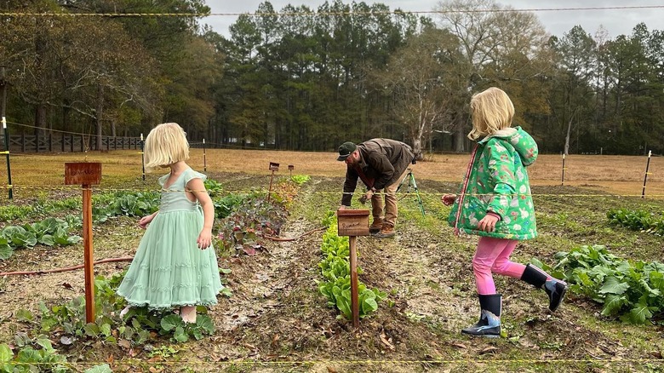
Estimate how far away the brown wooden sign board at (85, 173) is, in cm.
343.9
